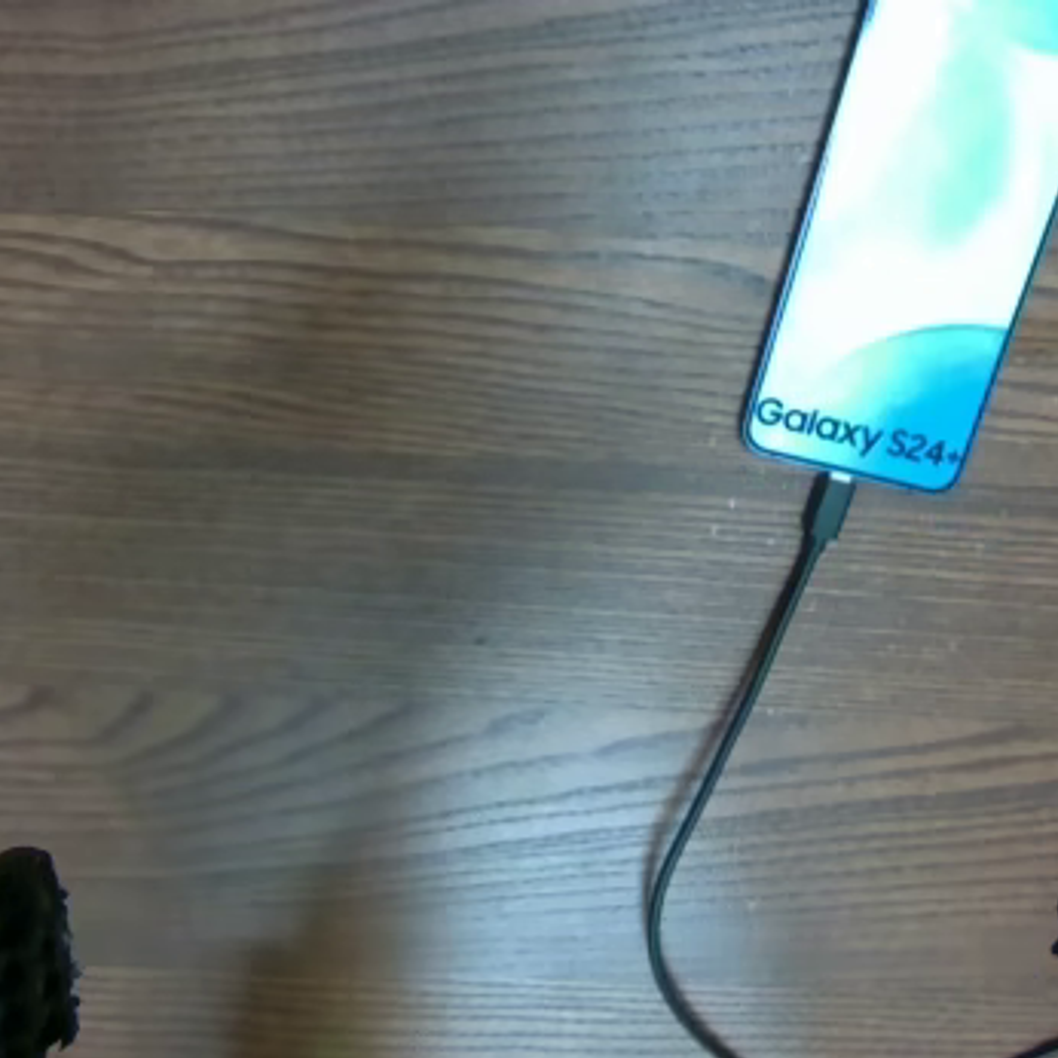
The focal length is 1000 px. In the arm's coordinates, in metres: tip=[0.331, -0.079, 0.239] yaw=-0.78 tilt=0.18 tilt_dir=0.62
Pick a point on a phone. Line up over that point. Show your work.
Phone: at (976, 77)
Spot straight below the gripper: (521, 451)
Gap right in the image ≈ 0.135 m
Gap up in the image ≈ 0.117 m
Image right, in the arm's axes = (cos(yaw), sin(yaw)) = (cos(-0.78), sin(-0.78)) = (0.711, -0.703)
Image up, in the arm's axes = (-sin(yaw), cos(yaw)) = (0.703, 0.711)
Move = gap right × image right + gap up × image up = 0.135 × (0.711, -0.703) + 0.117 × (0.703, 0.711) = (0.178, -0.012) m
Target = tip + move = (0.331, -0.079) + (0.178, -0.012) = (0.509, -0.091) m
Distance to move = √(0.178² + (-0.012)²) = 0.178 m
Lined up before moving (within 0.02 m)? 0.178 ≥ 0.02, so no
